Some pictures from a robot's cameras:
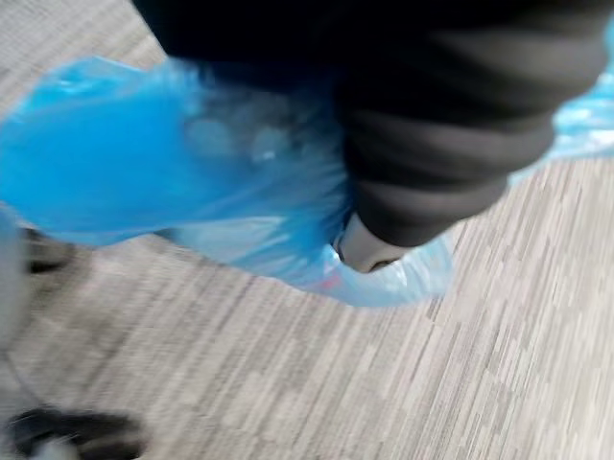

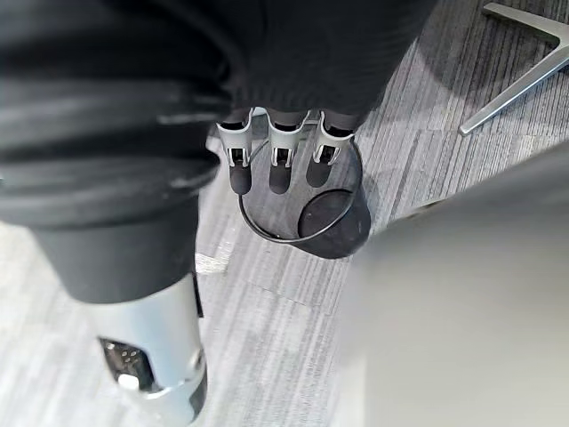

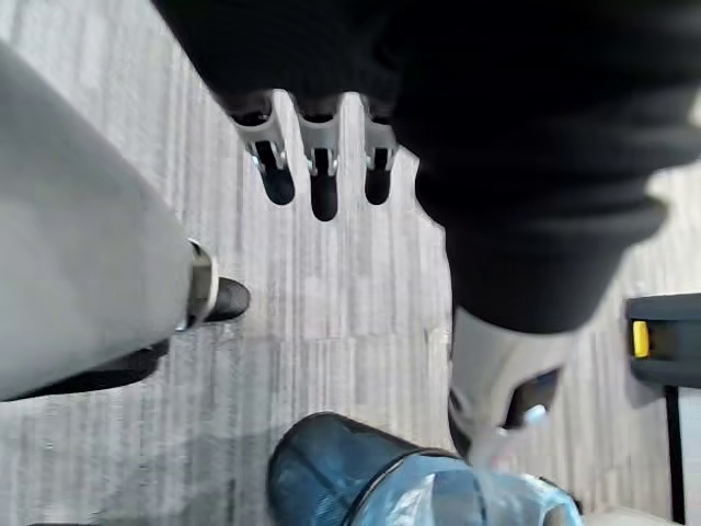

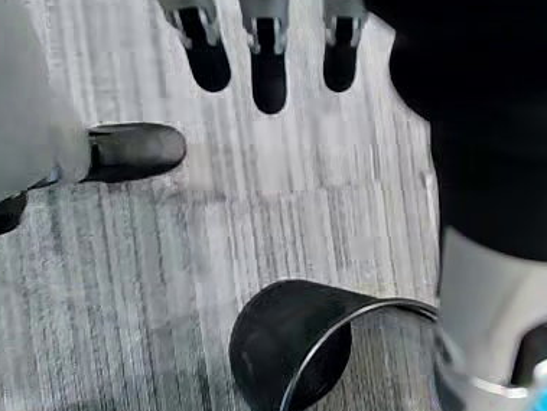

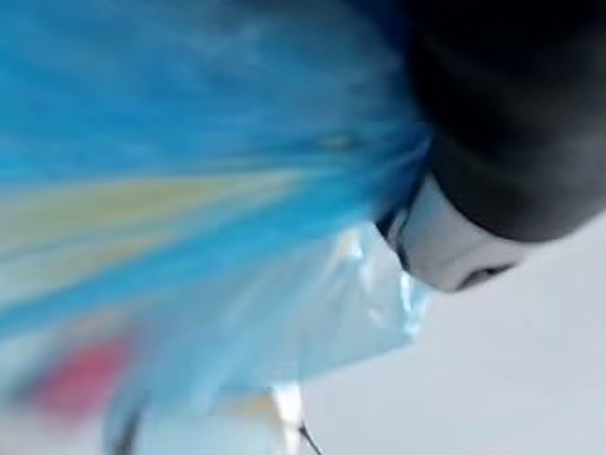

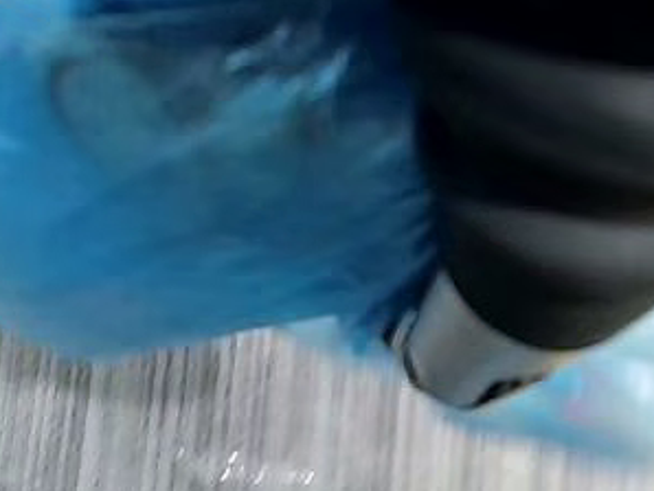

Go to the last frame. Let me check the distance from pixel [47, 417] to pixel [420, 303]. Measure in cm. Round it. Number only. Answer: 48
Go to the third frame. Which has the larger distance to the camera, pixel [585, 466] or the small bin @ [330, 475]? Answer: pixel [585, 466]
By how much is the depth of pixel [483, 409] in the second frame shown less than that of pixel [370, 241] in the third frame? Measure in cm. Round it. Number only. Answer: 52
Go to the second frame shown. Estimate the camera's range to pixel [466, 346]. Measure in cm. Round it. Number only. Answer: 13
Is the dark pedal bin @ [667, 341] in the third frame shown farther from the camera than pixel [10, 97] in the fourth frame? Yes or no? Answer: Yes.
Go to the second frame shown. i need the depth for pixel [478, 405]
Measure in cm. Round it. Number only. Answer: 11
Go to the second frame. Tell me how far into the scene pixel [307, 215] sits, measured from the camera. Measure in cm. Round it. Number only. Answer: 65
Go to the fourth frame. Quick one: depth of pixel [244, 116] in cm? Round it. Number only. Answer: 59
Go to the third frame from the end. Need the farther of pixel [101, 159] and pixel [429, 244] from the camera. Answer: pixel [429, 244]
